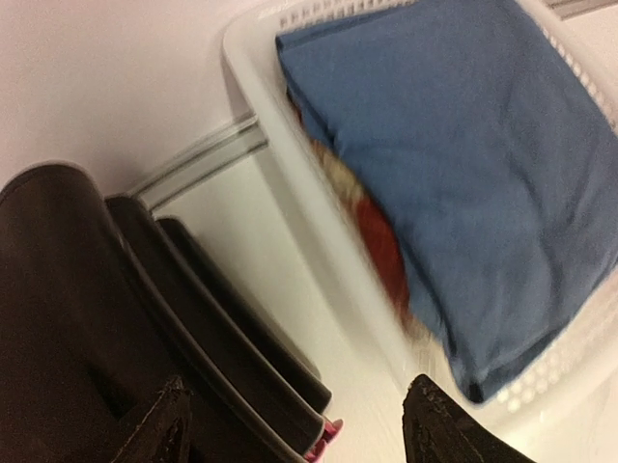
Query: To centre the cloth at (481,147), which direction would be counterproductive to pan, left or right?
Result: left
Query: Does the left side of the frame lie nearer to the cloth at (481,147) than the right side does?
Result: no
